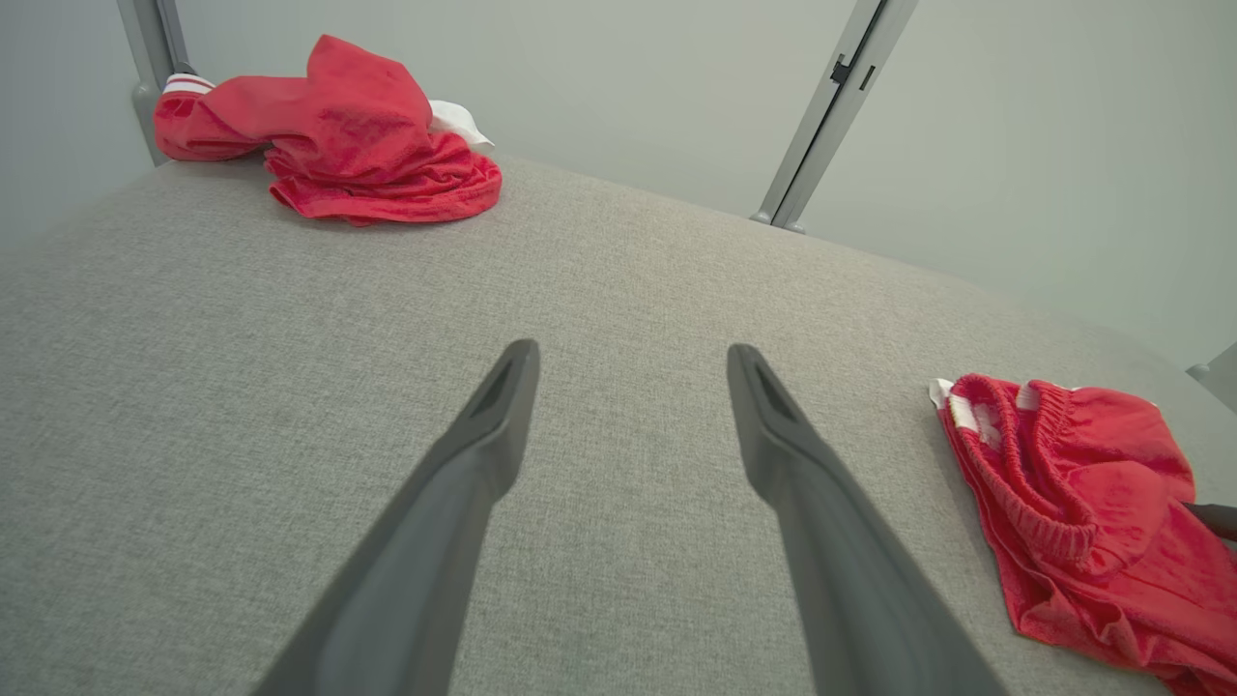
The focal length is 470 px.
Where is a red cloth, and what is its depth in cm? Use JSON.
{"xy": [362, 167], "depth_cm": 28.1}
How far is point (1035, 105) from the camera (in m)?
0.687
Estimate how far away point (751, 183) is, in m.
0.804
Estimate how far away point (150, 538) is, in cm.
15.7
